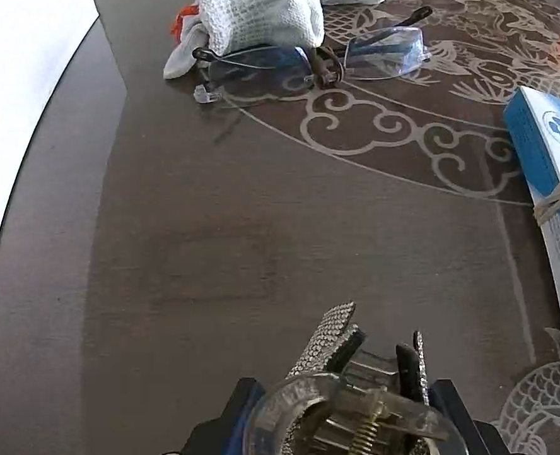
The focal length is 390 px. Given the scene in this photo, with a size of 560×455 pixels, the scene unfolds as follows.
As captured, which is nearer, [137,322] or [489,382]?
[489,382]

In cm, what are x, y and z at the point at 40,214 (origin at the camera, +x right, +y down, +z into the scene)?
(-13.7, -1.3, 19.1)

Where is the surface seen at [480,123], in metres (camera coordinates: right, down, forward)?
(0.113, -0.065, 0.200)

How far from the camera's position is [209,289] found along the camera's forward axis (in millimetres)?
159

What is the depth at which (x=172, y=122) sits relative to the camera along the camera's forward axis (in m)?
0.21

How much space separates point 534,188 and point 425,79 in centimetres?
10.1

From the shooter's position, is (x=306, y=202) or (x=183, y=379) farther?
(x=306, y=202)

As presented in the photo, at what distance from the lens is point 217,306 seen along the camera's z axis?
0.15 metres

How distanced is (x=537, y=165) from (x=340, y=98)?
0.11 meters

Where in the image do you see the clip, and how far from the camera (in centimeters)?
[352,450], 8.2 centimeters

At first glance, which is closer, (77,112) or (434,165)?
(434,165)

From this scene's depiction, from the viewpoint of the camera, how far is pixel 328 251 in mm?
164

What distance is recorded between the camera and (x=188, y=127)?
0.21 metres

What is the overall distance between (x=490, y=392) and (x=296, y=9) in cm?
22.2

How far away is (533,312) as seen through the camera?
0.14 m

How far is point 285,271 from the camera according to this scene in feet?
0.53

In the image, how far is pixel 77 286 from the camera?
0.17 meters

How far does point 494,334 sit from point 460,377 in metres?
0.03
